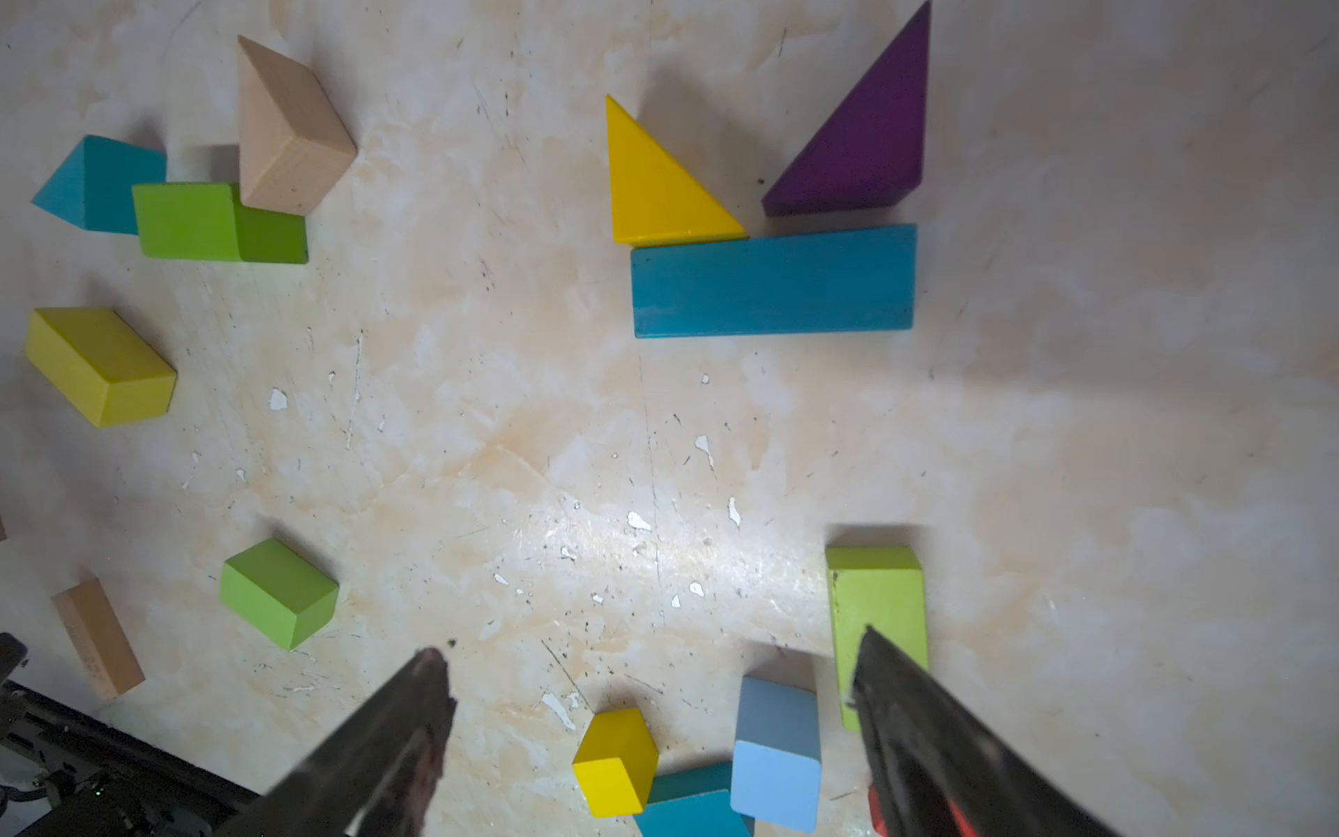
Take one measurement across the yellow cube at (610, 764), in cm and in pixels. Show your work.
Real size ≈ 3.7 cm
Edges: (574, 770), (658, 757)
Apparent size = √((658 − 574)² + (770 − 757)²) = 85 px
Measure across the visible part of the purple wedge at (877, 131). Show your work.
Real size ≈ 2.8 cm
Edges: (841, 102), (923, 169)
Apparent size = √((923 − 841)² + (169 − 102)²) = 106 px
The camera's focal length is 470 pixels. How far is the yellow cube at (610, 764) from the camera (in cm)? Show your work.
Depth = focal length × real size ÷ apparent size = 470 × 3.7 ÷ 85 = 20.5 cm
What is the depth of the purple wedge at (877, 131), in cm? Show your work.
Depth = focal length × real size ÷ apparent size = 470 × 2.8 ÷ 106 = 12.4 cm
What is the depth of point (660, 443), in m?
0.190
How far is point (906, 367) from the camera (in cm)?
16.1
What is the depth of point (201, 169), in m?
0.231
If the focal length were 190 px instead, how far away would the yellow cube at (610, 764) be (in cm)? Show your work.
Depth = focal length × real size ÷ apparent size = 190 × 3.7 ÷ 85 = 8.3 cm
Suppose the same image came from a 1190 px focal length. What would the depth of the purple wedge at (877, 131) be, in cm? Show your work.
Depth = focal length × real size ÷ apparent size = 1190 × 2.8 ÷ 106 = 31.4 cm
